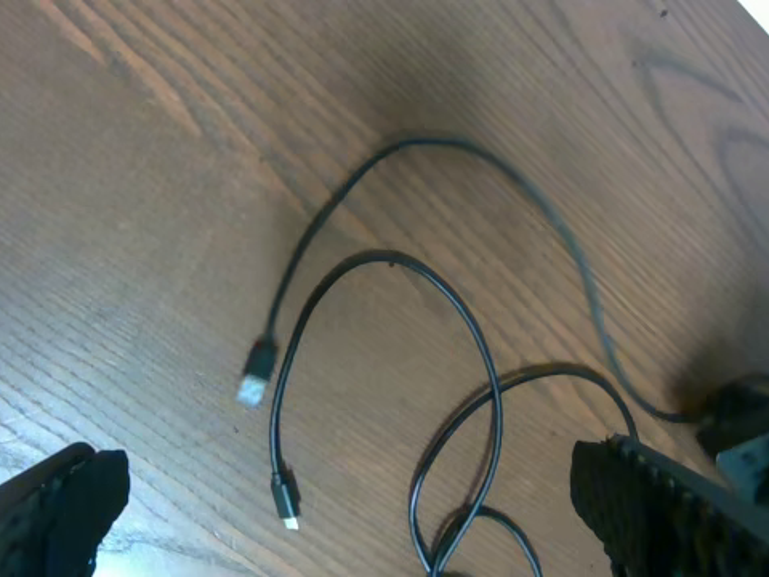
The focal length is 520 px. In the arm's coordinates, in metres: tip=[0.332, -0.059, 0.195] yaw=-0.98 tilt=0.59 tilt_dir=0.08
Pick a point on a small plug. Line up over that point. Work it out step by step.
Small plug: at (260, 363)
Spot straight below the gripper: (236, 367)
Offset right in the image ~ 0.013 m
Offset up in the image ~ 0.002 m
Image right, in the arm's axes = (cos(yaw), sin(yaw)) = (cos(-0.98), sin(-0.98)) = (0.557, -0.830)
Image up, in the arm's axes = (-sin(yaw), cos(yaw)) = (0.830, 0.557)
Move = offset right * image right + offset up * image up = 0.013 * (0.557, -0.830) + 0.002 * (0.830, 0.557) = (0.009, -0.010) m
Target = tip + move = (0.332, -0.059) + (0.009, -0.010) = (0.341, -0.069) m
Distance to move = sqrt(0.009**2 + (-0.010)**2) = 0.013 m
Already lined up (within 0.02 m)? 0.013 < 0.02, so yes
